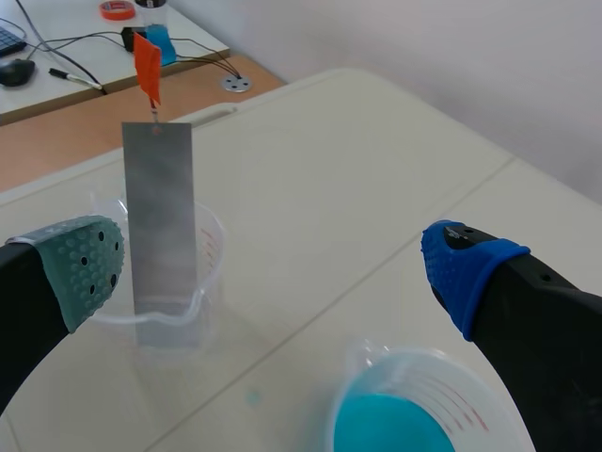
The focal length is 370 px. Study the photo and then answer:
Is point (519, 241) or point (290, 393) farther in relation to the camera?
point (519, 241)

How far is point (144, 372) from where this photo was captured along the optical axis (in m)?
0.244

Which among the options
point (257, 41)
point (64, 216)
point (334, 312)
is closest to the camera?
point (334, 312)

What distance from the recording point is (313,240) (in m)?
0.330

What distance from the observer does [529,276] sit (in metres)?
0.077

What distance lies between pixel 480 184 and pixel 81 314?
1.299 feet

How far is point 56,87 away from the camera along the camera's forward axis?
2.587 ft

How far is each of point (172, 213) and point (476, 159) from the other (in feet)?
1.139

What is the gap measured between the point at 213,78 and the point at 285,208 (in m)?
0.669

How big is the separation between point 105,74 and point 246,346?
83.3cm

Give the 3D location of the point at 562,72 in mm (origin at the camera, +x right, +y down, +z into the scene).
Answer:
(338, -201, 481)

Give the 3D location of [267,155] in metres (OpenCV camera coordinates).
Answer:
(-0.042, -0.073, 0.395)

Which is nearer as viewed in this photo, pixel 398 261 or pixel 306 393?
pixel 306 393

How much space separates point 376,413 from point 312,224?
174mm

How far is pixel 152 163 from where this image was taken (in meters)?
0.225

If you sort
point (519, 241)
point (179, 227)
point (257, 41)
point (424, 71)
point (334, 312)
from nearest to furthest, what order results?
point (179, 227) → point (334, 312) → point (519, 241) → point (424, 71) → point (257, 41)

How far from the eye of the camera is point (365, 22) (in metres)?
0.662

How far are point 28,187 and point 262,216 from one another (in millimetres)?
215

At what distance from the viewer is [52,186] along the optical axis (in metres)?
0.336

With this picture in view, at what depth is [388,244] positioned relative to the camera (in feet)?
1.093

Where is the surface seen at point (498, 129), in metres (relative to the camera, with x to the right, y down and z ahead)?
(0.304, -0.150, 0.580)

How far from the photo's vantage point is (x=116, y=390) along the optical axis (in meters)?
0.235
